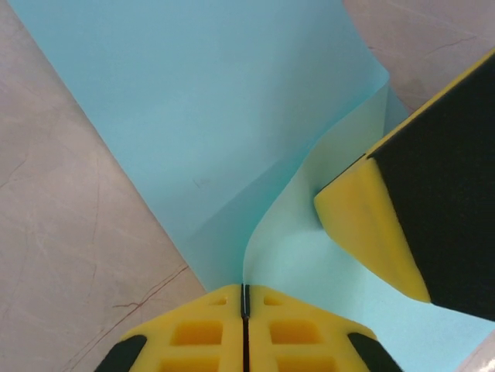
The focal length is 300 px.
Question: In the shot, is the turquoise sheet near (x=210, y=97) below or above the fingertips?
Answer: Above.

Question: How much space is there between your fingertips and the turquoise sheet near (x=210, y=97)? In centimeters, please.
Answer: 6.6 centimeters.

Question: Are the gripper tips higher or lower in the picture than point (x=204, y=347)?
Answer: Higher.

